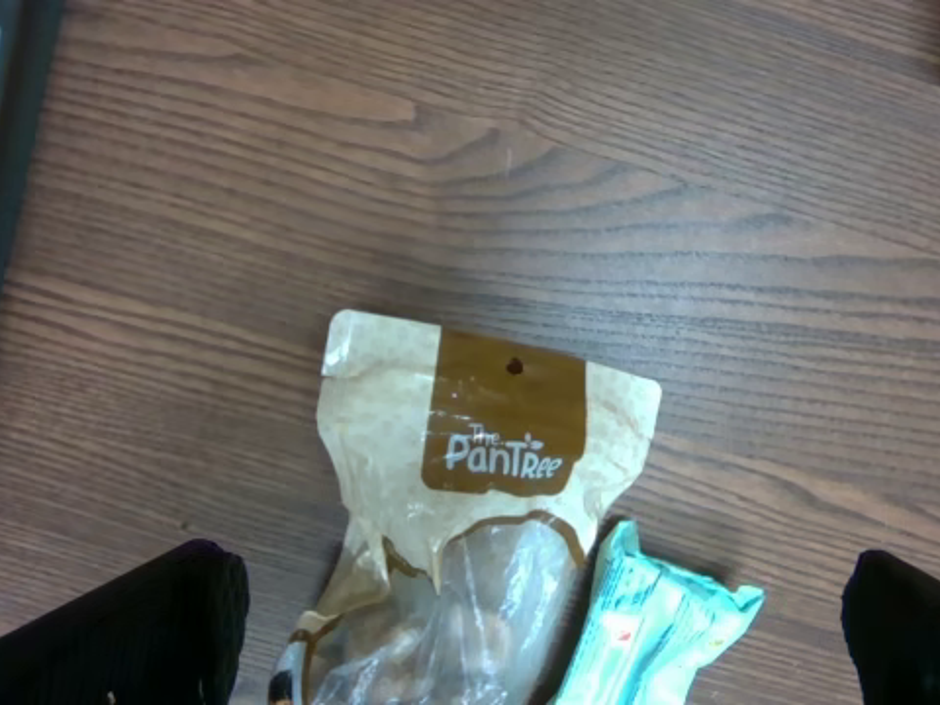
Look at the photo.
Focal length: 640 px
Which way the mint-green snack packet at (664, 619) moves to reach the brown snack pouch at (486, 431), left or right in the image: left.
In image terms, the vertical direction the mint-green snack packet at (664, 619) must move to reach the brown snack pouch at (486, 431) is up.
